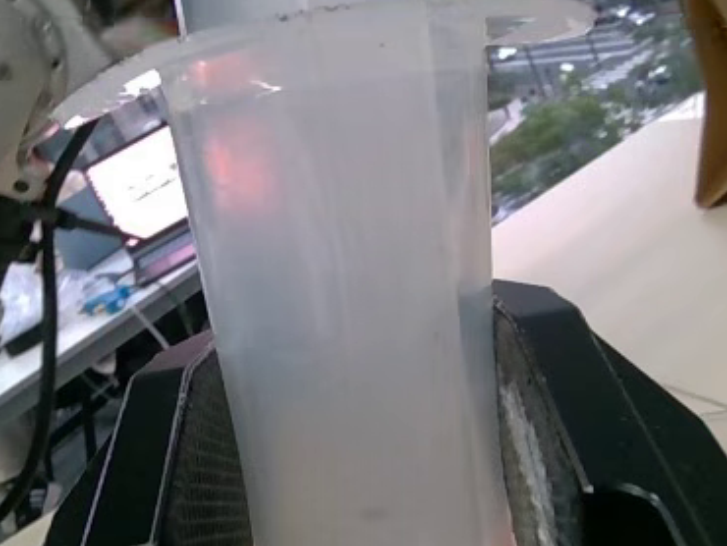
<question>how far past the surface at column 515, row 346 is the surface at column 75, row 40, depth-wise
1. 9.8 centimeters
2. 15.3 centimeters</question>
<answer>2. 15.3 centimeters</answer>
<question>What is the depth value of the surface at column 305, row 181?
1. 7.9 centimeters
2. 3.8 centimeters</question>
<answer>1. 7.9 centimeters</answer>
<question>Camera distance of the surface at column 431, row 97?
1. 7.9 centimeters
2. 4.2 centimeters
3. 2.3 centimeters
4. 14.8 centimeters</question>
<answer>1. 7.9 centimeters</answer>
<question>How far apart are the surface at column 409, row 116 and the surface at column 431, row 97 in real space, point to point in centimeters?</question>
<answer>0.3 centimeters</answer>
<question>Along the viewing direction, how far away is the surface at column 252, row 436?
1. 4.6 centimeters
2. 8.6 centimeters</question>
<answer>2. 8.6 centimeters</answer>
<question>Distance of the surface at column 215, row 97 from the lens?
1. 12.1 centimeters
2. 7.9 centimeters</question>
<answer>2. 7.9 centimeters</answer>
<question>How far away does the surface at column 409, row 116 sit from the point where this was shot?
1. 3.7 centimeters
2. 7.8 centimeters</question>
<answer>2. 7.8 centimeters</answer>
